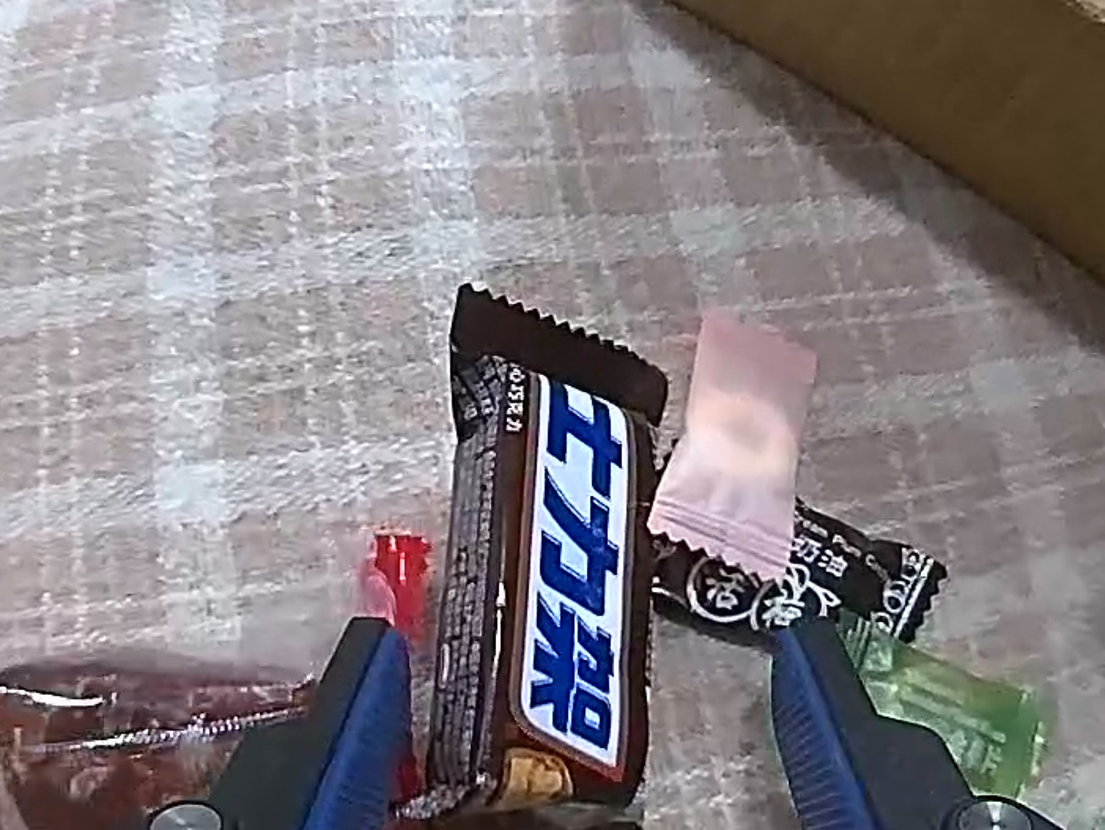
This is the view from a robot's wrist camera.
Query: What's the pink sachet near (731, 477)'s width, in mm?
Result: 19mm
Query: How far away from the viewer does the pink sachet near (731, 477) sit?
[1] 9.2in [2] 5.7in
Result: 2
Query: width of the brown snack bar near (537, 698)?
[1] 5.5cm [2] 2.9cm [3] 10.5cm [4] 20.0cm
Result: 2
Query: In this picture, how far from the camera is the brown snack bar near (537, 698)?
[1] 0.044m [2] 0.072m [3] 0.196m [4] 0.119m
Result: 4
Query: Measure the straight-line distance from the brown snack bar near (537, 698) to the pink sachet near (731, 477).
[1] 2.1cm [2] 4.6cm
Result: 2
